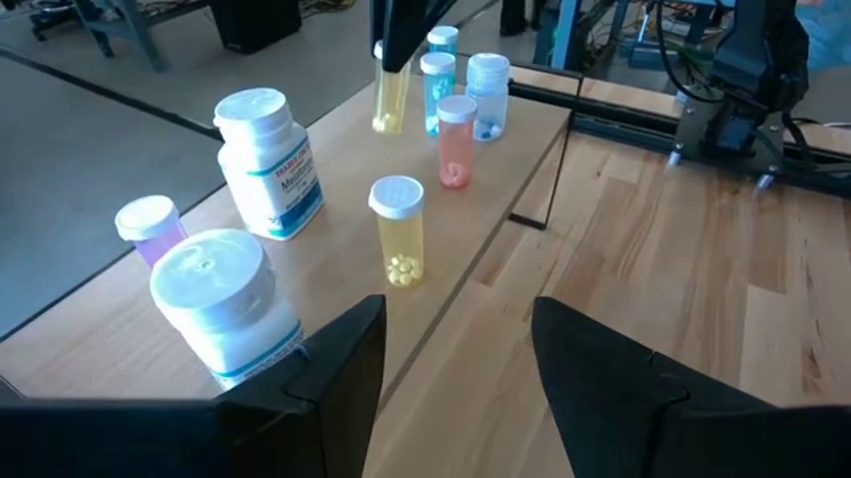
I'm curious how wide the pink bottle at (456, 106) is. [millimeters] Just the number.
22
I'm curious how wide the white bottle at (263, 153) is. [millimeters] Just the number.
51
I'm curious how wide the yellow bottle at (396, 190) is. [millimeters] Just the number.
22
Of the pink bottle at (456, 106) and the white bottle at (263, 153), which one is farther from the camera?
pink bottle
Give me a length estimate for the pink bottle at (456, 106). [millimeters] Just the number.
64
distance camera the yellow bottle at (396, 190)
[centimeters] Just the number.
21.6
